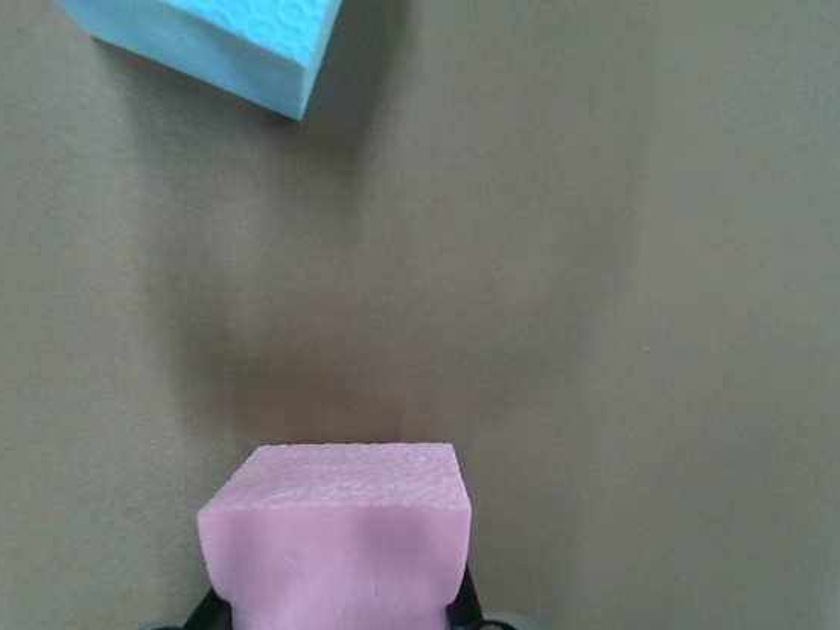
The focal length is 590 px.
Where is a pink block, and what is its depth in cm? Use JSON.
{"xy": [337, 544], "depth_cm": 12.2}
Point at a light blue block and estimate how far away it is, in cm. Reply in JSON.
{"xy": [257, 49], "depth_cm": 10.7}
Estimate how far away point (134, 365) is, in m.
0.173
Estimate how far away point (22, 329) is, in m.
0.166
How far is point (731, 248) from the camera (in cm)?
19.2
